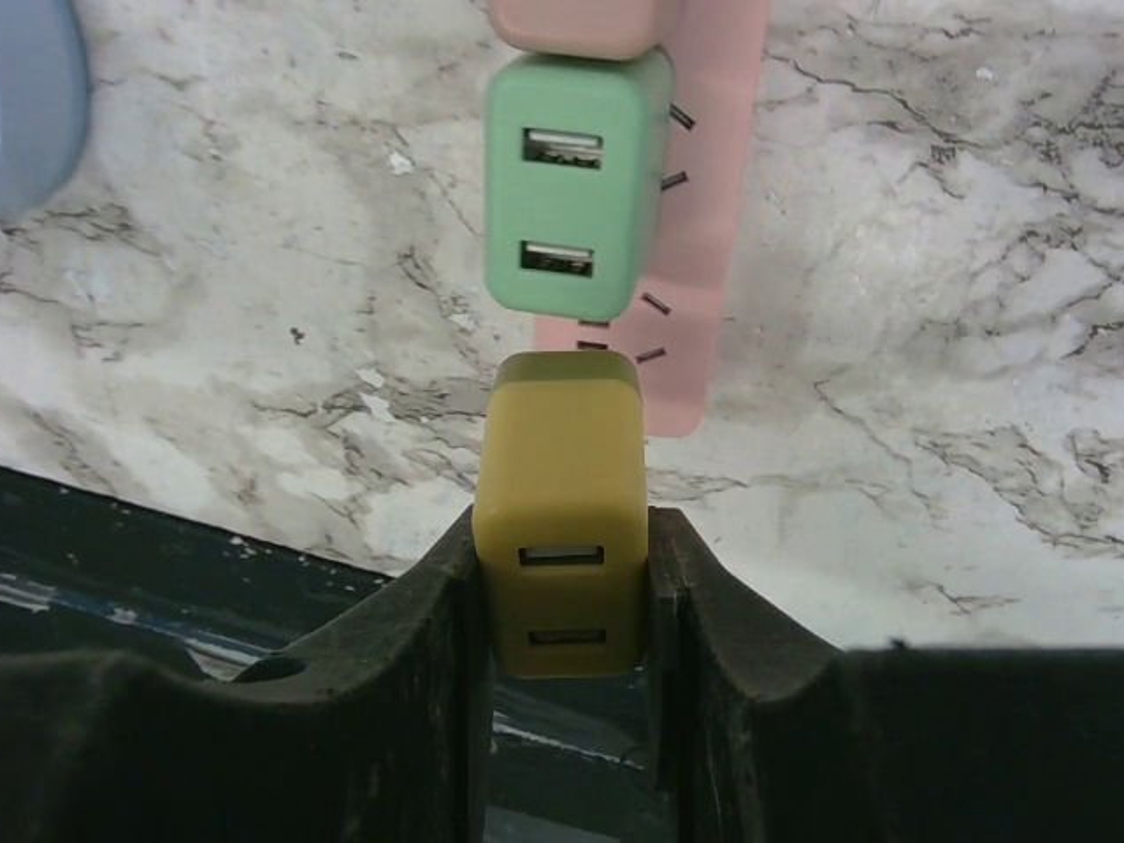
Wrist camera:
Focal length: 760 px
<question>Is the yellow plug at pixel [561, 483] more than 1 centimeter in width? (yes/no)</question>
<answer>Yes</answer>
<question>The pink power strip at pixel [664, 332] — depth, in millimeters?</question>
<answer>181 millimeters</answer>
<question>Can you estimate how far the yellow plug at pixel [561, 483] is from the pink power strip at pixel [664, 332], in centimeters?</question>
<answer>7.8 centimeters</answer>
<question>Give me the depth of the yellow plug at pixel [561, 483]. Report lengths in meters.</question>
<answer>0.111 meters</answer>
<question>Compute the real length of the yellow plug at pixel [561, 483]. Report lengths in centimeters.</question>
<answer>5.5 centimeters</answer>
